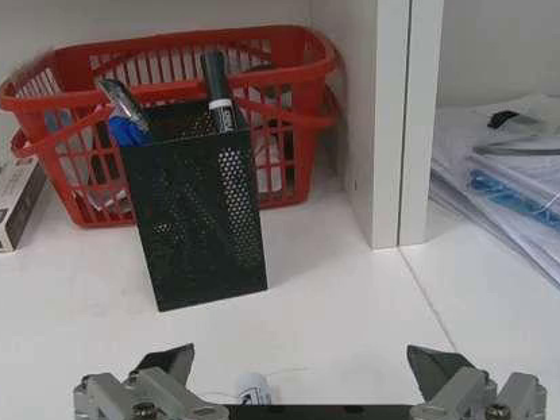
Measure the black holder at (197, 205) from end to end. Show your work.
True size ≈ 12.8 cm
Edges: (177, 104), (217, 298)
Size in the image = √((217 - 177)² + (298 - 104)²) = 198 px
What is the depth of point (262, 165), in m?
0.401
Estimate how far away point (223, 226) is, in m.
0.312
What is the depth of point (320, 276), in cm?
35.0
